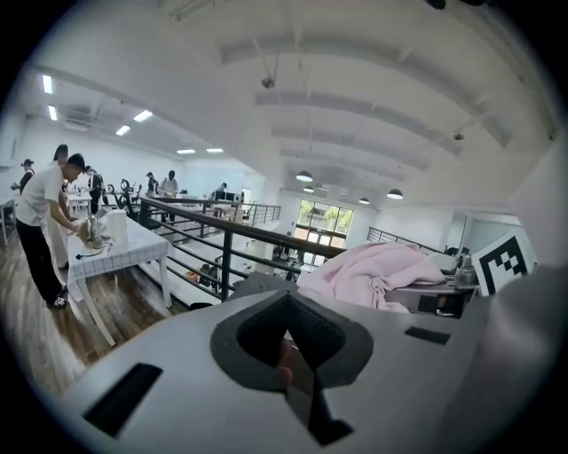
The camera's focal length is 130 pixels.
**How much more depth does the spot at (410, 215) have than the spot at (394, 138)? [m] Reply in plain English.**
Relative to the camera, the spot at (410, 215) is deeper than the spot at (394, 138) by 1.47 m.

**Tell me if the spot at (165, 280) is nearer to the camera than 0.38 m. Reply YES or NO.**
NO

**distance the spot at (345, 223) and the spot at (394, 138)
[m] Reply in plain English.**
A straight line from the spot at (345, 223) to the spot at (394, 138) would be 4.34 m long.

